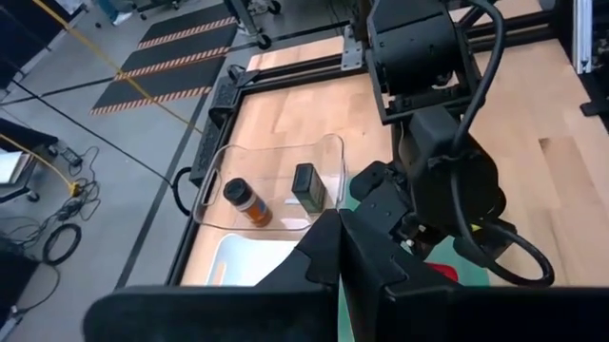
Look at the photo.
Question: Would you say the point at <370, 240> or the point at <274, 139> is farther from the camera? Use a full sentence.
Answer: Ranking the point at <370, 240> and the point at <274, 139> by depth, the farther comes out as the point at <274, 139>.

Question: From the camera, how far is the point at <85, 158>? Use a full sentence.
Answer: From the lens, the point at <85, 158> is about 262.0 cm away.

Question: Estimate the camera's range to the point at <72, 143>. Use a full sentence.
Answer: Seen from the camera, the point at <72, 143> lies at a depth of 283.3 cm.

